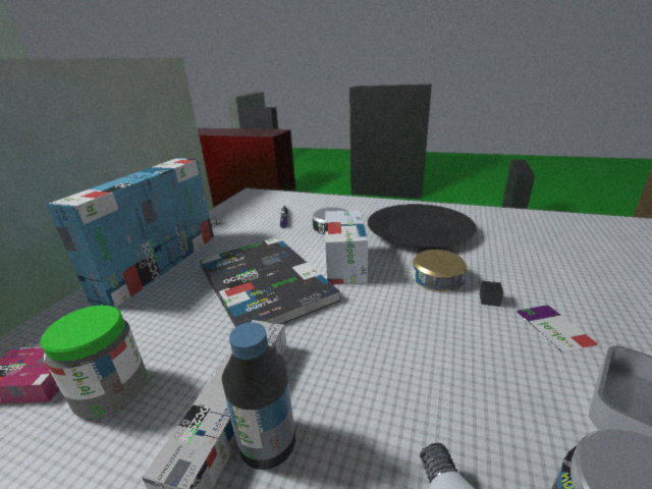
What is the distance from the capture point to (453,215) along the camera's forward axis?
795mm

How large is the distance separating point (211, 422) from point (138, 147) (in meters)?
0.761

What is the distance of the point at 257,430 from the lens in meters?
0.304

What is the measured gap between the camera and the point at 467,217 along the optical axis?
772 millimetres

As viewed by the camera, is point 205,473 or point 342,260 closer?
point 205,473

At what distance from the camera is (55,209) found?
496mm

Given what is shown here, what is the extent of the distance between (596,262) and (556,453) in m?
0.424

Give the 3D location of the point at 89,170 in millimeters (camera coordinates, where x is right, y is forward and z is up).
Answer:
(-507, 762, 158)

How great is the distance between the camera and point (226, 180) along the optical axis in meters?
2.279

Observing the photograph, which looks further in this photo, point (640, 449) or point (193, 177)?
point (193, 177)

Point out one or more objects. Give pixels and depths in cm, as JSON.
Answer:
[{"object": "book", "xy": [267, 283], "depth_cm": 57.5}, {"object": "can", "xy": [439, 270], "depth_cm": 55.7}, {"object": "box", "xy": [25, 377], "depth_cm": 40.7}, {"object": "jar", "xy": [95, 361], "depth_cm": 35.4}]

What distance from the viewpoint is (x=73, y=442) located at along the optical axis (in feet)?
1.189

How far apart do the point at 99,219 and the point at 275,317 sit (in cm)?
29.5

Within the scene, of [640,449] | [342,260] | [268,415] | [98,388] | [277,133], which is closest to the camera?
[640,449]

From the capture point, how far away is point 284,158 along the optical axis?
221.1 centimetres

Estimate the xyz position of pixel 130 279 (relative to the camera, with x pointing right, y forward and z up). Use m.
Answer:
(-0.321, 0.586, -0.058)

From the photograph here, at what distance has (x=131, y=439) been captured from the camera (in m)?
0.363

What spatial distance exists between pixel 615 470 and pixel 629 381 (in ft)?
0.792
